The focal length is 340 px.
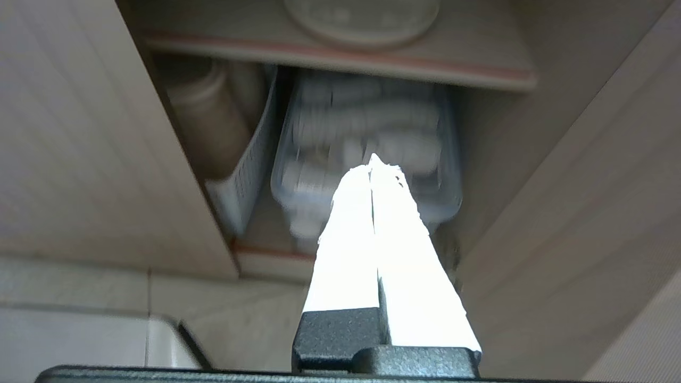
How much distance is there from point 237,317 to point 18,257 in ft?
1.67

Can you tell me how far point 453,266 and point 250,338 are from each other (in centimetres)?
41.7

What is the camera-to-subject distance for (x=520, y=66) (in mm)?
415

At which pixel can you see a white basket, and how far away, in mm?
[239, 175], 594 mm

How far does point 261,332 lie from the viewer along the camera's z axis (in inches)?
27.02

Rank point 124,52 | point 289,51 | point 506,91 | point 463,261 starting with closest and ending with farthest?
1. point 124,52
2. point 289,51
3. point 506,91
4. point 463,261

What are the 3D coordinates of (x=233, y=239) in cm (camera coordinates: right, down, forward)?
(-22.4, 9.5, 70.0)

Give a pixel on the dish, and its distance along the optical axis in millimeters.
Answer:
(362,18), 448 millimeters

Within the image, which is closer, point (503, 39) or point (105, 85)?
point (105, 85)

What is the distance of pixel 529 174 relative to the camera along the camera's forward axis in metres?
0.40

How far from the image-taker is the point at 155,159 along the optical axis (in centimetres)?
40.1

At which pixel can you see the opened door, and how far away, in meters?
[585, 213], 0.304 meters

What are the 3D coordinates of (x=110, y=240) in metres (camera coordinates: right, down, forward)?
(-0.408, 0.084, 0.597)

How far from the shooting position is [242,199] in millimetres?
645

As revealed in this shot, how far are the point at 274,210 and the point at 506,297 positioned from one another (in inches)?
18.76

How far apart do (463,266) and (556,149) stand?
276 mm

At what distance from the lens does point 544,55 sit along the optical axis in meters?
0.39

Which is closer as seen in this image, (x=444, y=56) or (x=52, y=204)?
(x=444, y=56)

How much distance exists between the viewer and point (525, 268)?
39.3 centimetres

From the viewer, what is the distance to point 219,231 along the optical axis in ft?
1.77
